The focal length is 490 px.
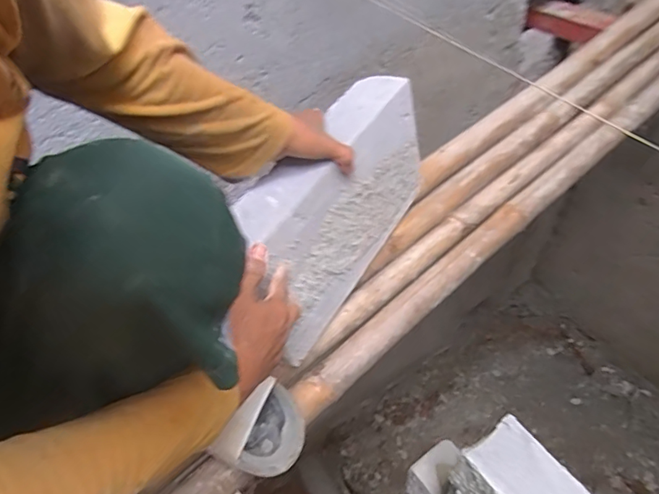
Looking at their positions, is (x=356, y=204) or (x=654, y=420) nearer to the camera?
(x=356, y=204)

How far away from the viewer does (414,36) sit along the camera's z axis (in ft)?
3.454

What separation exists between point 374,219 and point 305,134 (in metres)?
0.188

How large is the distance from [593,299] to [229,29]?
2149 mm

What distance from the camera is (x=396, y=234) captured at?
0.791 meters

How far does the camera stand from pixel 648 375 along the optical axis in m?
2.220

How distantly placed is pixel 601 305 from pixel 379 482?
4.311 ft

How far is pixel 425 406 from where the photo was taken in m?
2.321

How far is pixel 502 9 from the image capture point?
1.193 meters

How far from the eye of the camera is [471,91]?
136.1cm

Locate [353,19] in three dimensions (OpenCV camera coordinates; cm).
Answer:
(4.8, -45.7, 97.6)

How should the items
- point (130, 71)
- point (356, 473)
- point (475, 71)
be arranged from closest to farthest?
1. point (130, 71)
2. point (475, 71)
3. point (356, 473)

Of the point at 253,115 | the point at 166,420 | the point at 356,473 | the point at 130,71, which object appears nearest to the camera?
the point at 166,420

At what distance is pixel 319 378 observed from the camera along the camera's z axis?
63.1 centimetres

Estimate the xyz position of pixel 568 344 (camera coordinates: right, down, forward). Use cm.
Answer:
(119.3, 48.6, 242.9)

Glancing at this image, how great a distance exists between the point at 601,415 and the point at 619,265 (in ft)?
2.268

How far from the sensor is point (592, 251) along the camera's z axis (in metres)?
2.215

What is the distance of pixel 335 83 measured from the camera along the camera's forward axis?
1.036 meters

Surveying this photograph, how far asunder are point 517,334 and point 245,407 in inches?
88.44

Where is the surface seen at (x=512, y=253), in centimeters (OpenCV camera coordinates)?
(81.1, 2.9, 215.1)

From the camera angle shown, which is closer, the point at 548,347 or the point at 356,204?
the point at 356,204

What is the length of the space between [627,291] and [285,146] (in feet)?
7.059

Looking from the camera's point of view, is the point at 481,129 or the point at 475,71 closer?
the point at 481,129
